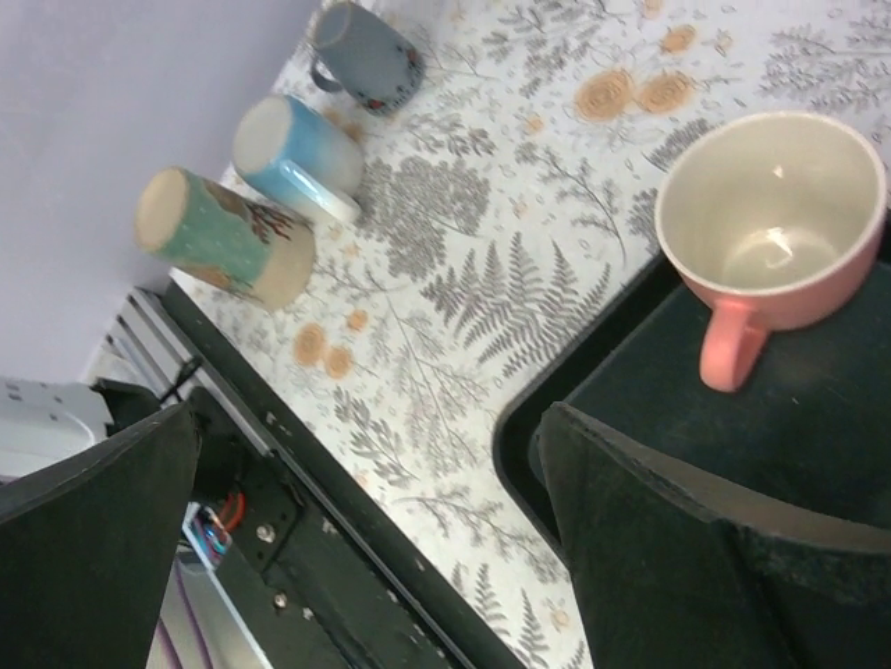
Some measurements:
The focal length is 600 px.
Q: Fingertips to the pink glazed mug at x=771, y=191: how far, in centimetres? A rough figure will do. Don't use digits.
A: Twenty-six centimetres
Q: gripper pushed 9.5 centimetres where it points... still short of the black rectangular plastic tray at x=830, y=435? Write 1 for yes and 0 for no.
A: 0
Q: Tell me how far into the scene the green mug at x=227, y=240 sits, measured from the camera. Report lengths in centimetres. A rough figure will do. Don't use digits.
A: Forty-nine centimetres
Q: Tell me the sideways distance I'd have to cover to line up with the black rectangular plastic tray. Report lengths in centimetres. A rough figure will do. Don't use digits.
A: Right: twenty-three centimetres
